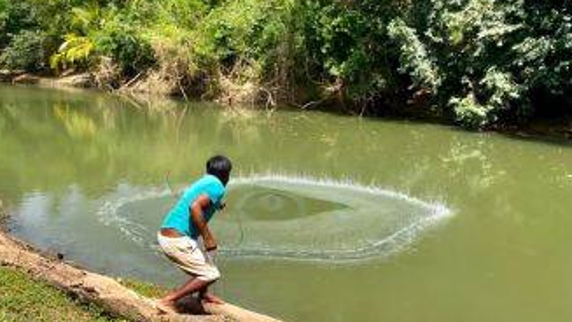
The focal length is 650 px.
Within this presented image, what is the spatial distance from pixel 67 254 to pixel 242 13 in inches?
757

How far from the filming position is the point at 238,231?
31.2 ft

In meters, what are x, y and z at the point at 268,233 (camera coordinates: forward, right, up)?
(9.50, -0.27, -1.08)

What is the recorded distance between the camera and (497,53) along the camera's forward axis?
19.8 metres

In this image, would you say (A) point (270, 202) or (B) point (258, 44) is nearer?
(A) point (270, 202)

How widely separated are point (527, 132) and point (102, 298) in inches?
684

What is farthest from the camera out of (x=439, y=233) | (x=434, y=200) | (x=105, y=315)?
(x=434, y=200)

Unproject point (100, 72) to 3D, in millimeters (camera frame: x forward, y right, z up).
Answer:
(35211, -10193, 4827)

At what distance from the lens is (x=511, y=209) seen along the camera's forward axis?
11.7 m

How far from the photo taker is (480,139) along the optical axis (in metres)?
19.1

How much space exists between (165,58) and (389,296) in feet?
81.2

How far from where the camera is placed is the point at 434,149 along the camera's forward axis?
17.5m

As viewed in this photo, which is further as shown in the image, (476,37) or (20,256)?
(476,37)

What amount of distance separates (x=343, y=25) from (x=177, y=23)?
10.5 m

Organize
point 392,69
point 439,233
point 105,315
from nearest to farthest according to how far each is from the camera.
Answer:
point 105,315 → point 439,233 → point 392,69

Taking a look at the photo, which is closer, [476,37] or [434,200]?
[434,200]

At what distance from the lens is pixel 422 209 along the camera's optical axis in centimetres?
1131

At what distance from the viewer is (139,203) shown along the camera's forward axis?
439 inches

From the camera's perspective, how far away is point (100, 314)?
17.4 feet

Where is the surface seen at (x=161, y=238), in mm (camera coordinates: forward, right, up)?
(5298, -1039, -650)

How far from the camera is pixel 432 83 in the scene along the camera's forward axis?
2079cm

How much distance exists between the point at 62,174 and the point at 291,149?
6.14 meters

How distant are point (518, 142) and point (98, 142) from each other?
38.8ft
